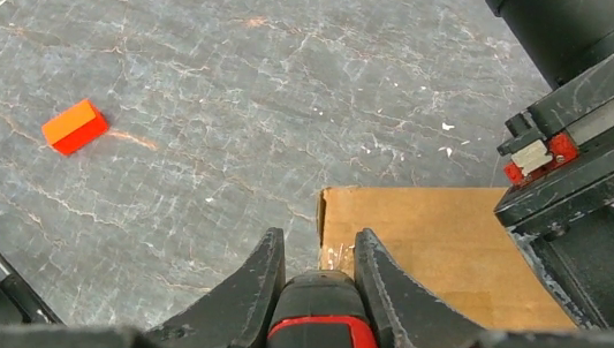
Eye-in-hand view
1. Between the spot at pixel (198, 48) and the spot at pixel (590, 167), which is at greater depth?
spot at pixel (198, 48)
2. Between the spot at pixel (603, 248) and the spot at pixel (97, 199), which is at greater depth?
spot at pixel (97, 199)
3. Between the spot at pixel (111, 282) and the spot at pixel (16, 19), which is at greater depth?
spot at pixel (16, 19)
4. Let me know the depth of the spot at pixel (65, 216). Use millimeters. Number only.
474
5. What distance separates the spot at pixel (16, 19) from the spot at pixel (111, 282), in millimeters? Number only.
344
